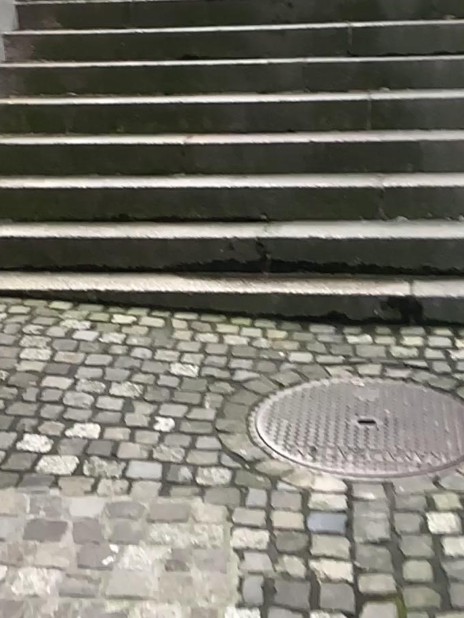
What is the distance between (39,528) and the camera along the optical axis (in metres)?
2.75

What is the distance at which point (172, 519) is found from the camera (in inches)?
111

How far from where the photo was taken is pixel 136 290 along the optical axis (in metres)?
4.25

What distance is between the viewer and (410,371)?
3.74m

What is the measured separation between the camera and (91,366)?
3679 mm

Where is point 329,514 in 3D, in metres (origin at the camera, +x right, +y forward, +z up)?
(0.25, 2.85, -0.53)

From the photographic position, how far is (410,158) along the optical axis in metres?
4.93

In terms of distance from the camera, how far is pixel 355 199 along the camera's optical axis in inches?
187

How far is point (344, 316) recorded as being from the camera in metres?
4.18

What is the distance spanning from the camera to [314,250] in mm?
4487
